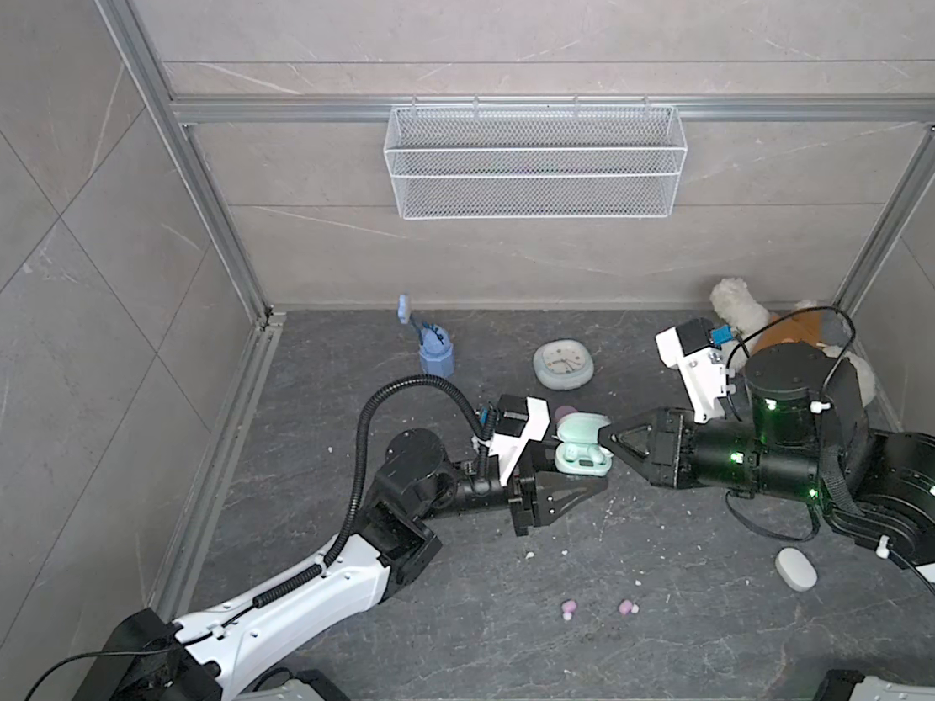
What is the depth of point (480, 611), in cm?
85.7
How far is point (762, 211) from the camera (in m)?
1.078
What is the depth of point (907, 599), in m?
0.871
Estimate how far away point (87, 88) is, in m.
0.820
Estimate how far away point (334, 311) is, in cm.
122.4
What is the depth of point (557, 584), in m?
0.882
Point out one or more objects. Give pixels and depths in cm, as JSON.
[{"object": "white earbud case", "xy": [801, 575], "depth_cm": 85.2}, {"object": "white wire basket", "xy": [443, 175], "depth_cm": 95.5}]
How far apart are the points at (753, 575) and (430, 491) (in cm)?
55.2
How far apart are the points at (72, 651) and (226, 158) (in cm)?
74.6
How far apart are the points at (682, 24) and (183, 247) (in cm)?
85.8
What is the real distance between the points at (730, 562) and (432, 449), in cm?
55.3
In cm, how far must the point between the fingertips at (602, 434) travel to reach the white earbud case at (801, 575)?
46.3
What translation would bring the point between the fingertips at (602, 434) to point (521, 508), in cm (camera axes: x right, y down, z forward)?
-7.9, 7.4, 0.9
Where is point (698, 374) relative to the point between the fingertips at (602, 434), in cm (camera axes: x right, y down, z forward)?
7.7, -6.0, -5.4
